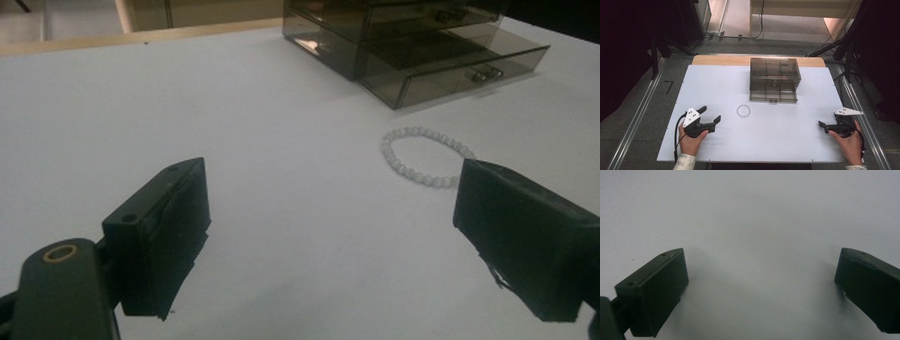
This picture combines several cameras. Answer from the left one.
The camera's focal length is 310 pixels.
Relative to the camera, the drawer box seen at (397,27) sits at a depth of 11.2 inches.
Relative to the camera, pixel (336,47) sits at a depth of 11.7 inches.
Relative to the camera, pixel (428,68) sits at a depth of 13.2 inches.
